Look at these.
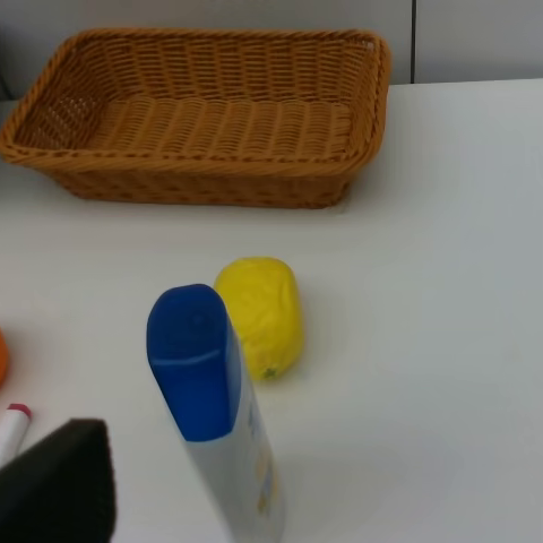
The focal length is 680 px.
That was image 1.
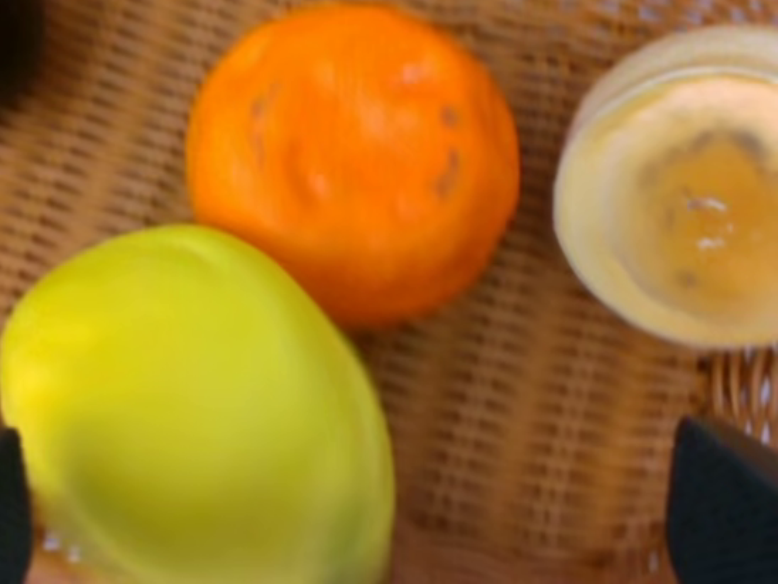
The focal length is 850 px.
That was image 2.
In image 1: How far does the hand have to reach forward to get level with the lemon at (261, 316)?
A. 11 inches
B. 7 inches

A.

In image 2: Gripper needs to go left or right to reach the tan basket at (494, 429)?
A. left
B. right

B.

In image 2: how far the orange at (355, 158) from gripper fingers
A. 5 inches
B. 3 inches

B.

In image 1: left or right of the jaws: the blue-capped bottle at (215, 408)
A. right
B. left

B.

